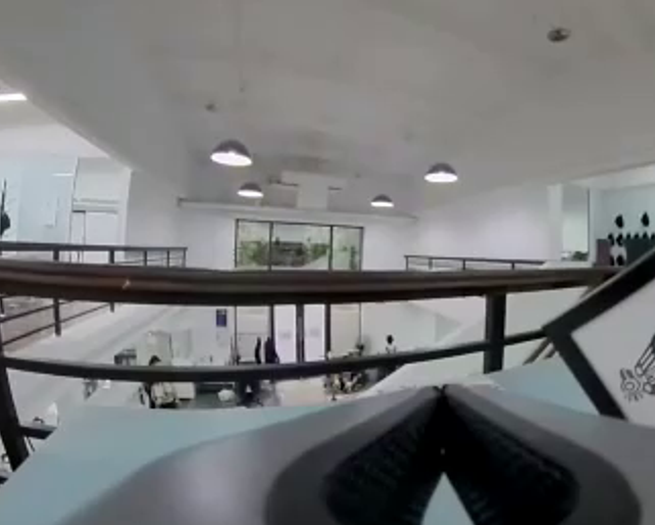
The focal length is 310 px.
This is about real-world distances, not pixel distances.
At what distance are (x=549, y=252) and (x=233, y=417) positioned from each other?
15.789 ft

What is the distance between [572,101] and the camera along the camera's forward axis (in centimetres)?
284.8

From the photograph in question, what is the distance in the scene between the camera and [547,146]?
10.917 ft

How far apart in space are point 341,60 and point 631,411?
423.7cm

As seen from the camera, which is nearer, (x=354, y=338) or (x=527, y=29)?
(x=527, y=29)

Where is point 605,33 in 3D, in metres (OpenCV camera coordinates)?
(2.846, -2.562, 1.876)

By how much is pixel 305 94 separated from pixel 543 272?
4.325 metres

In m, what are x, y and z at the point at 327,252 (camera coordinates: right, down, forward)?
(-0.006, -0.218, 6.690)

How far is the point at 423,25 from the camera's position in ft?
8.799

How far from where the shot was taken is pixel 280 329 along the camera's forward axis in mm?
7028

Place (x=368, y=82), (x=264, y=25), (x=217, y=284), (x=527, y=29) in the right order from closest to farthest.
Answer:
(x=217, y=284) → (x=527, y=29) → (x=264, y=25) → (x=368, y=82)

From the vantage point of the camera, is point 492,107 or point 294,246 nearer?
point 492,107

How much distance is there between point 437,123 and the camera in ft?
14.937

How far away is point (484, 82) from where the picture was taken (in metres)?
3.347

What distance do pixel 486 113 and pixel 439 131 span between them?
0.934 meters

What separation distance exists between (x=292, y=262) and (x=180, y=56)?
4271 mm

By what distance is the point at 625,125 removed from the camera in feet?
7.245

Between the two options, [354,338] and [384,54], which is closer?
[384,54]

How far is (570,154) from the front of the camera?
2.996 m

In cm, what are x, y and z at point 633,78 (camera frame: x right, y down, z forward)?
(342.4, -219.3, 200.4)

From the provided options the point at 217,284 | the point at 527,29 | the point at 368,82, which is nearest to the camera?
the point at 217,284

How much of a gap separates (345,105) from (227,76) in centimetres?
174.7

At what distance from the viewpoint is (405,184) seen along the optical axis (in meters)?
6.276
